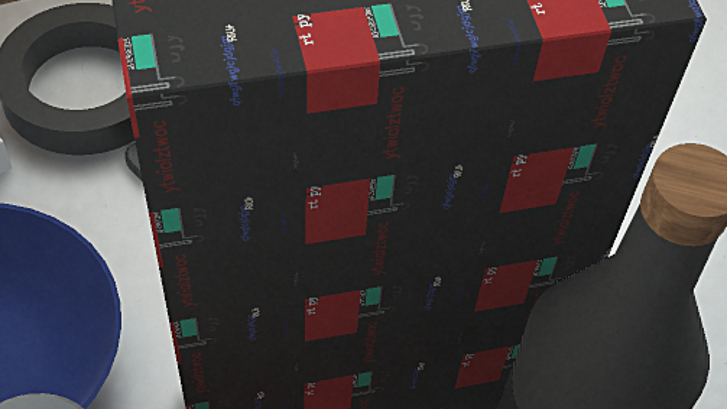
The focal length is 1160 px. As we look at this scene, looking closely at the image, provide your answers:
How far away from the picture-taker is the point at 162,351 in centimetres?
66.9

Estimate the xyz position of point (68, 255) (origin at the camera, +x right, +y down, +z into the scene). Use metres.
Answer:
(-0.169, 0.029, 0.668)

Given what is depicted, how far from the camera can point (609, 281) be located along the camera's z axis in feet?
1.401

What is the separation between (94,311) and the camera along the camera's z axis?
2.150 ft

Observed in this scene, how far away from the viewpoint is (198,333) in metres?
0.508

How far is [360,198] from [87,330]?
0.267 m

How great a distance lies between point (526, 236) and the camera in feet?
1.650

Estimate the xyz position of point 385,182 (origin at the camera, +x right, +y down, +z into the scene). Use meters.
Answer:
(0.008, -0.008, 0.446)

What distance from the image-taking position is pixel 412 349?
0.567 metres

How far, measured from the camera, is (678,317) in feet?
1.393

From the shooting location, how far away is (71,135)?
2.398 feet
